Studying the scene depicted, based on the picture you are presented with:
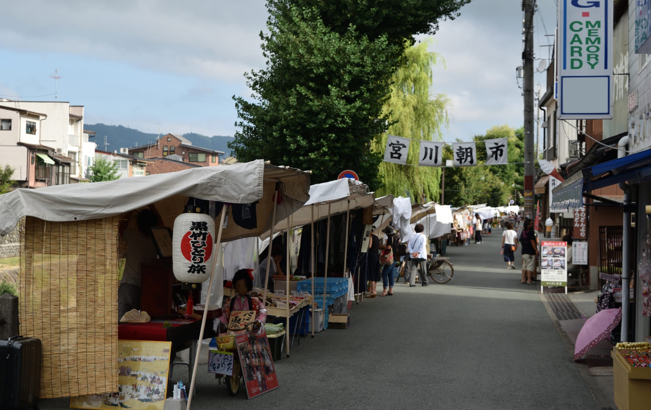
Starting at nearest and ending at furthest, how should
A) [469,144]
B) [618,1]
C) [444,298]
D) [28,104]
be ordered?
[618,1], [444,298], [469,144], [28,104]

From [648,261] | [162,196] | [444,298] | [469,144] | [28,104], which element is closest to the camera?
[162,196]

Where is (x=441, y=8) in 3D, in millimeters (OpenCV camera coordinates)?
(3889, -6581, 21031)

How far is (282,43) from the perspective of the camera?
63.7ft

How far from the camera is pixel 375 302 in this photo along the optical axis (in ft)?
52.6

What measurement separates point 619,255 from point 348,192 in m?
6.32

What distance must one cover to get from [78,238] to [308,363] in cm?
395

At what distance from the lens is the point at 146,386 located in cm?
673

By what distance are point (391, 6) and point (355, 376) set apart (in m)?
15.2

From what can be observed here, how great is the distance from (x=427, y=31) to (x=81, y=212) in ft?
56.7

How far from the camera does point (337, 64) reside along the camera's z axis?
19.1m

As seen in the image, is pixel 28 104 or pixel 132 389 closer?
pixel 132 389

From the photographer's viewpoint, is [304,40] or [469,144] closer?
[304,40]

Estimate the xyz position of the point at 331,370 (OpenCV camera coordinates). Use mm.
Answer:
(85, 2289, 8711)

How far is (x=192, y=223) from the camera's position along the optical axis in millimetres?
6797

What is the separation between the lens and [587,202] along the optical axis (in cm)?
1734

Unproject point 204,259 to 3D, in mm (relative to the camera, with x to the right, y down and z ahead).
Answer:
(-1315, 586, 6812)

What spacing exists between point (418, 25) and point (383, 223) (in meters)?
6.96

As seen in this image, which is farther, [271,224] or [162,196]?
[271,224]

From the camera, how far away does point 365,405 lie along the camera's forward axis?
273 inches

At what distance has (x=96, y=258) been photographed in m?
6.74

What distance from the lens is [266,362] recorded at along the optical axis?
25.5ft

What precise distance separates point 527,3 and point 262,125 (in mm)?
9600
